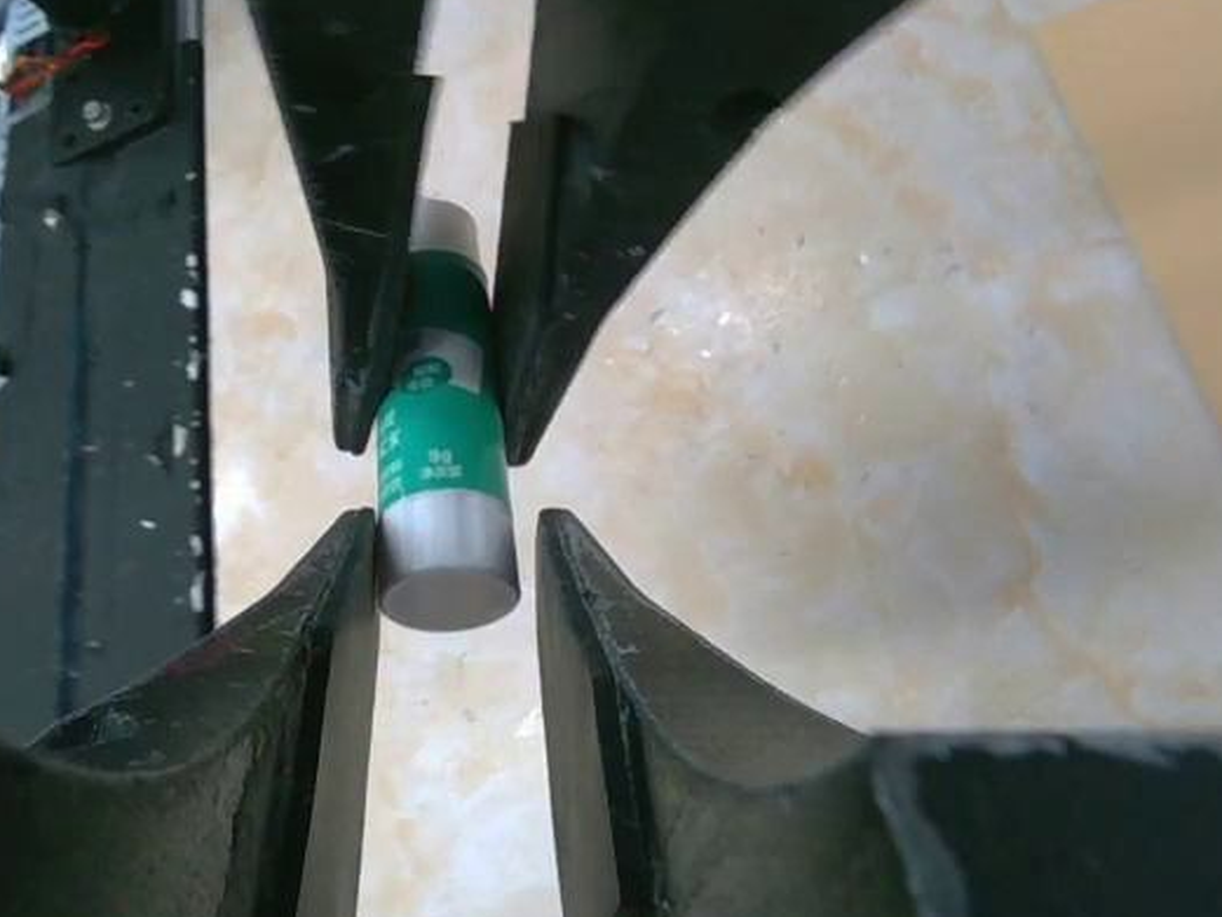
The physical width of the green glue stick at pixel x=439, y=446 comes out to 0.017 metres.
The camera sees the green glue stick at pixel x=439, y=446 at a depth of 0.142 metres.
